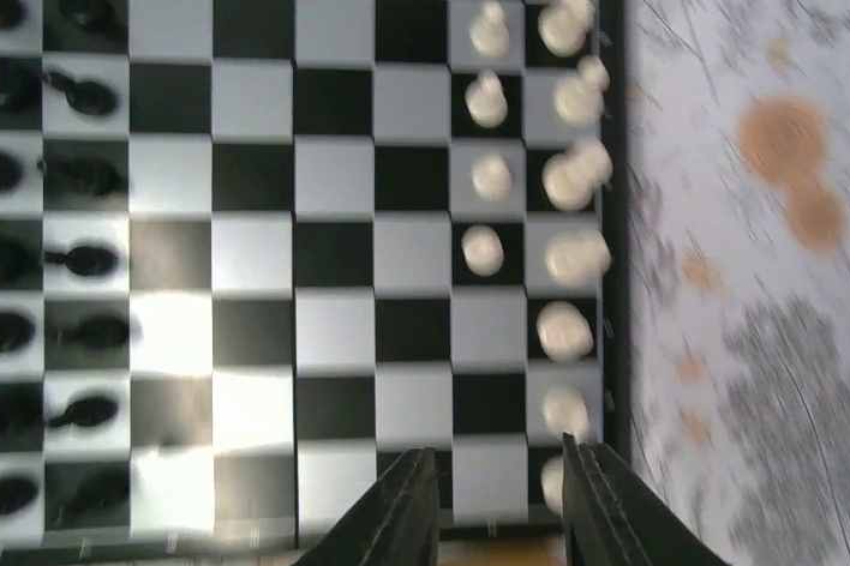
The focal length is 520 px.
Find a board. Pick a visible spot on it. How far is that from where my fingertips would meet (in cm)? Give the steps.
Where the fingertips would meet: pixel (512, 475), depth: about 9.5 cm
Board: pixel (331, 257), depth: about 21.1 cm
Ahead = object depth - fingertip depth = 21.1 - 9.5 = 11.6 cm
Right of the fingertips: about -7.2 cm
Down from the fingertips: about -4.8 cm
Total distance = sqrt(ahead^2 + right^2 + down^2) = sqrt(11.6^2 + (-7.2)^2 + (-4.8)^2) = 14.5 cm
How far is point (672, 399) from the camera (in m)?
0.244
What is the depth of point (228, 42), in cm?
20.8
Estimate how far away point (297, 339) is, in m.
0.210
